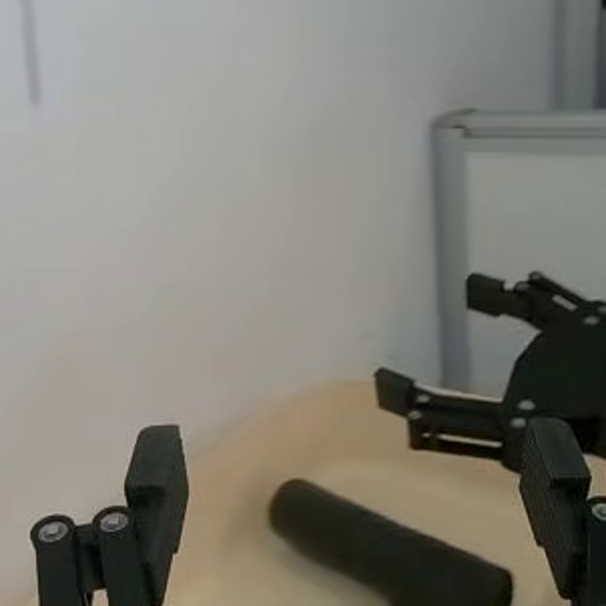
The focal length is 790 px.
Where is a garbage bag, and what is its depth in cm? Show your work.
Position in the image: (392, 552)
Endpoints: (374, 593), (403, 525)
Size in the image = √((403 − 374)² + (593 − 525)²) = 74 px
Actual size ≈ 4.6 cm
Distance = focal length × actual size / size in the image = 790 × 4.6 / 74 = 49.1 cm
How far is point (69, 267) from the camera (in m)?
0.415
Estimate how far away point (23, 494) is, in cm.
43.2
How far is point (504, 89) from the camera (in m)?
0.783
